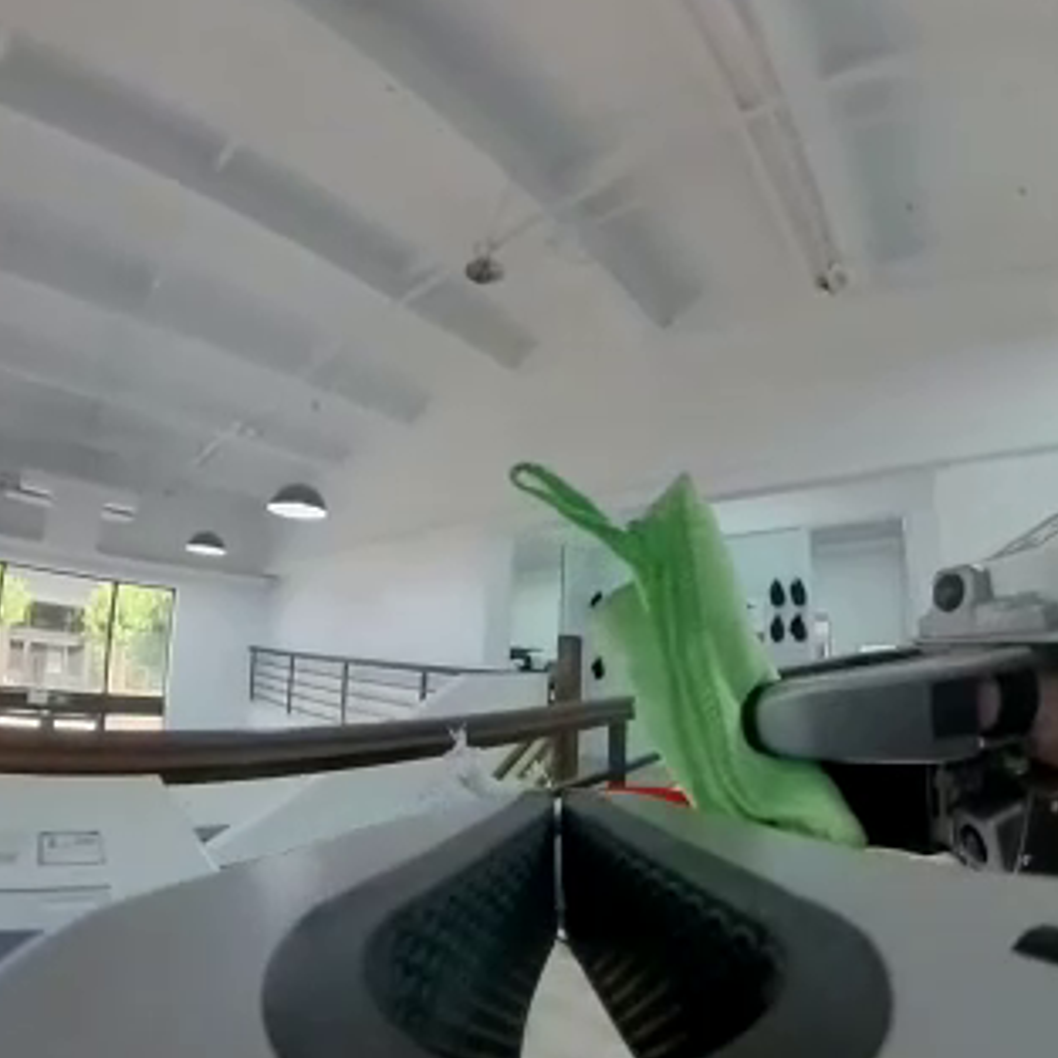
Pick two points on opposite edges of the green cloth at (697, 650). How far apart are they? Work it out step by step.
Real span ≈ 4.4 cm
Edge pixels: (631, 685), (748, 624)
Span in pixels = √((748 − 631)² + (685 − 624)²) = 132 px
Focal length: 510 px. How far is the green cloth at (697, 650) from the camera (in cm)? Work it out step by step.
Depth = focal length × real span / span in pixels = 510 × 4.4 / 132 = 17.0 cm
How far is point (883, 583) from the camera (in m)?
4.074
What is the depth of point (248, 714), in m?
5.905
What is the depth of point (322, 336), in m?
3.802
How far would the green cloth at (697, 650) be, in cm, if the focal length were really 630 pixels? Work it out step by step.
Depth = focal length × real span / span in pixels = 630 × 4.4 / 132 = 21.0 cm
